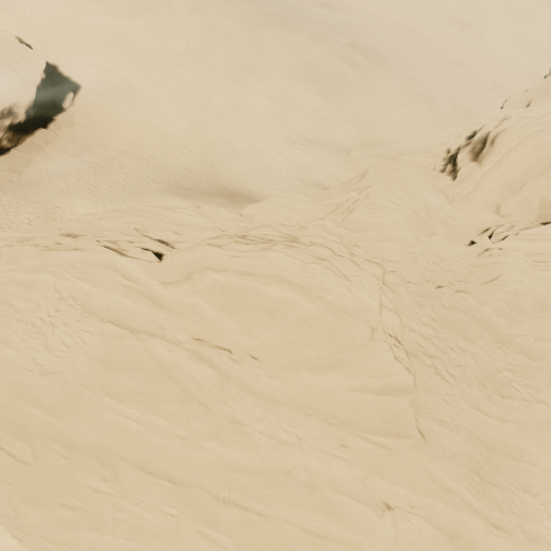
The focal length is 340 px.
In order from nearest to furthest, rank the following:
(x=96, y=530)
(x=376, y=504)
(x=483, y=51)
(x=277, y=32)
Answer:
(x=376, y=504) → (x=96, y=530) → (x=277, y=32) → (x=483, y=51)

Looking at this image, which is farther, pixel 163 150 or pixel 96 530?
pixel 163 150

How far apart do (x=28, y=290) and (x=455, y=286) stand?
18.5 m

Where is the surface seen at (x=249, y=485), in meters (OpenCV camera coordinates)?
(-0.94, 7.55, 11.69)

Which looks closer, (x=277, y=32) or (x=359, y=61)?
(x=277, y=32)

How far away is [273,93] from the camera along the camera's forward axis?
134 ft

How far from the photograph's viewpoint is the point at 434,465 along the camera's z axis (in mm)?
10783

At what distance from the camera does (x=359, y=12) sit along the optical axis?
264 feet

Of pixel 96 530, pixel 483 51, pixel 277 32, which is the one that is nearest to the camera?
pixel 96 530

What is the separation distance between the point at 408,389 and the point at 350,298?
334 cm

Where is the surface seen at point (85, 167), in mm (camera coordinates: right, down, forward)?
(-16719, -9403, 29602)

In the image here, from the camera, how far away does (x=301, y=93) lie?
42974 mm

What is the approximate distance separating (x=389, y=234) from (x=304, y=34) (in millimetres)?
46212

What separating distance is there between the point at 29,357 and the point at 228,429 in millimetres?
7887

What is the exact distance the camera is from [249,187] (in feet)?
109

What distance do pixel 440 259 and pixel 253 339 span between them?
34.1 feet

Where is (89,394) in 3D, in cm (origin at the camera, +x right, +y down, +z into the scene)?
(-706, 452, 1226)

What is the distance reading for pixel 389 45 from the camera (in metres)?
69.4

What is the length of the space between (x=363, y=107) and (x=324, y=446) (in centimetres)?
4665

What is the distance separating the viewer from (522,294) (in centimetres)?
1559

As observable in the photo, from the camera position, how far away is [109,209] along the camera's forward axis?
27069 mm

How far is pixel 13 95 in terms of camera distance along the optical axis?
26810 millimetres

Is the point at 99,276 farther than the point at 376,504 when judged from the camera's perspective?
Yes
